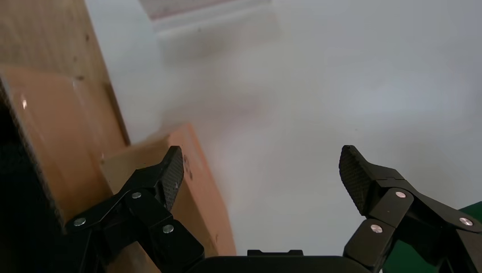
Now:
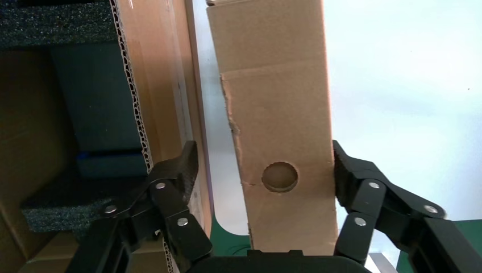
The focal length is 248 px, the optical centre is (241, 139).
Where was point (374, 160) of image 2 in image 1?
[304, 198]
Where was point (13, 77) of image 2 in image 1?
out of view
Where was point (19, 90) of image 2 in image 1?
out of view
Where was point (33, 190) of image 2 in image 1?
out of view
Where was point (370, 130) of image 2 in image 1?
[290, 175]
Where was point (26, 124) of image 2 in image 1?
out of view
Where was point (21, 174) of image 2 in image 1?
out of view
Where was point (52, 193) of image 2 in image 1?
out of view
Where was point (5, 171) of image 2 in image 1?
out of view
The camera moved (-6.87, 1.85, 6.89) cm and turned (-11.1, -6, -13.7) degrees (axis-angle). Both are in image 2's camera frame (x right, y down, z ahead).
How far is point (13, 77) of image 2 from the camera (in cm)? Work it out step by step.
Same point in image 1: out of view, so can't triangulate
Estimated depth: about 36.6 cm
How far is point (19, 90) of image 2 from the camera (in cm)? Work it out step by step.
Same point in image 1: out of view, so can't triangulate
Estimated depth: about 37.4 cm
